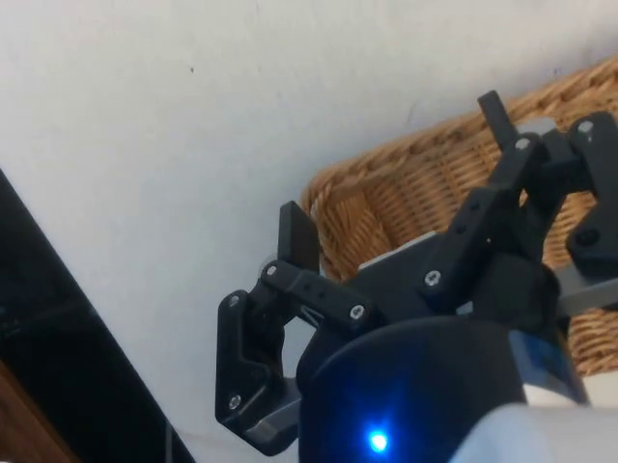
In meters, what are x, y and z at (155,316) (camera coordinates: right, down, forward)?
(-0.132, 0.064, 0.501)

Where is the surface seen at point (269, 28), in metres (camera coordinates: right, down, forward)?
(-0.024, -0.125, 0.344)

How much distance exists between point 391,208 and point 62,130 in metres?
0.233

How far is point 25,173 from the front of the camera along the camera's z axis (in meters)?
0.435

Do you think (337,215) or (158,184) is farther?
(158,184)

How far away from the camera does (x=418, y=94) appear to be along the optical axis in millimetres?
351

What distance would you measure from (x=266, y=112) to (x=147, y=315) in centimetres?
22.3

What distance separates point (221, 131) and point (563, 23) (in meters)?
0.211

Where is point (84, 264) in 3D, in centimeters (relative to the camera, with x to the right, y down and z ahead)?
(-18.4, 1.9, 47.9)

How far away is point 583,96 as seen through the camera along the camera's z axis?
276 millimetres

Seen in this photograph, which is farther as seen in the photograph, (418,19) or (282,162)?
(282,162)

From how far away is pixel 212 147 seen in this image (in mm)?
396

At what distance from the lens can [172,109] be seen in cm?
38.5

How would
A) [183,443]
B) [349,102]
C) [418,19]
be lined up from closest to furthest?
[418,19], [349,102], [183,443]

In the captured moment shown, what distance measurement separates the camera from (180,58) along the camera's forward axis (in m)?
0.364

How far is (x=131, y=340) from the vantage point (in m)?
0.523

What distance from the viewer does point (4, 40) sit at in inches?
14.86

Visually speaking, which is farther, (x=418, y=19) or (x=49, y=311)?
(x=49, y=311)

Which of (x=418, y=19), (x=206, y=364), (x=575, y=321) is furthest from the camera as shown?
(x=206, y=364)

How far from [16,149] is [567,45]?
1.204 feet

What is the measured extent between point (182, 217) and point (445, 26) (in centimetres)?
22.4

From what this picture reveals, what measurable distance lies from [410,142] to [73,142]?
24.4cm

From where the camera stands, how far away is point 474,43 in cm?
33.0
